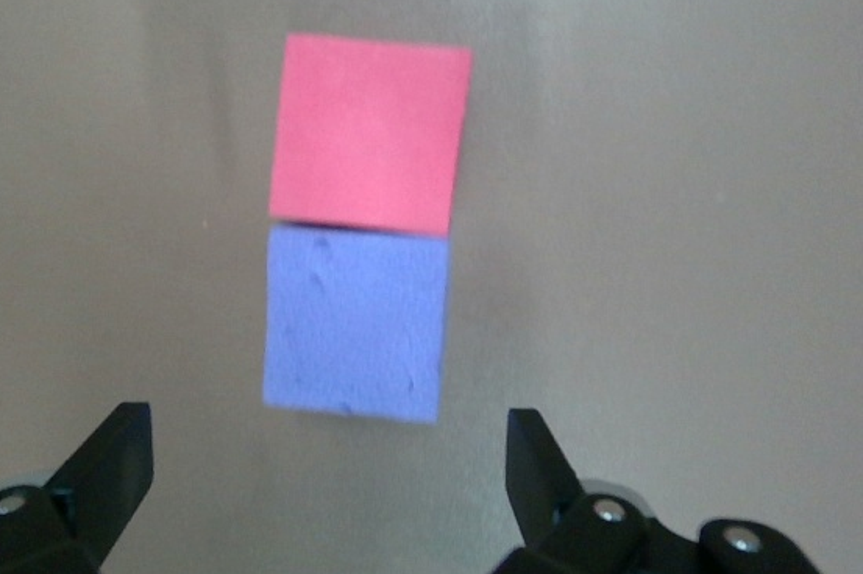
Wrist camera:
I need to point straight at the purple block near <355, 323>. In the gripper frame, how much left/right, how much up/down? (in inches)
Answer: right: 0.2 in and up: 0.9 in
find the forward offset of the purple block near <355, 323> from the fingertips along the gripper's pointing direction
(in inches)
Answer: 1.4 in
